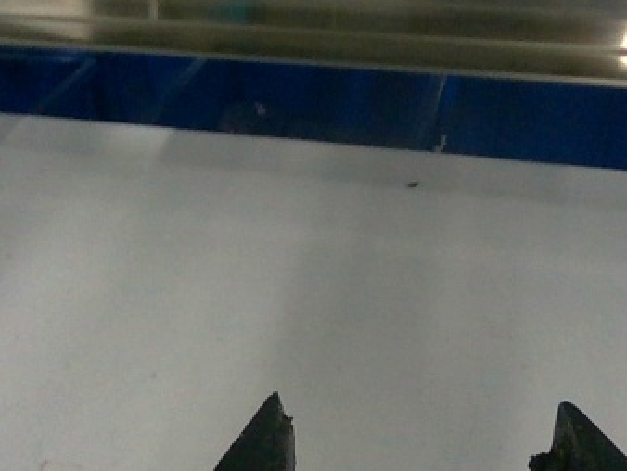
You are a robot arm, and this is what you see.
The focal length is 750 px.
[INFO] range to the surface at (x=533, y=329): 34 cm.
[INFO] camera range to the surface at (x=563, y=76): 33 cm.
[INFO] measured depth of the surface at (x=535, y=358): 33 cm.
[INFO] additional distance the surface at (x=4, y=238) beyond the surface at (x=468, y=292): 6 cm.
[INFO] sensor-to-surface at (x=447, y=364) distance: 33 cm.
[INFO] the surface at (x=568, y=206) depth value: 39 cm.
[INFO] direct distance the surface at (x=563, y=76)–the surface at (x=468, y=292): 11 cm.
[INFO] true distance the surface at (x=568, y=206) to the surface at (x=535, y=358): 10 cm.
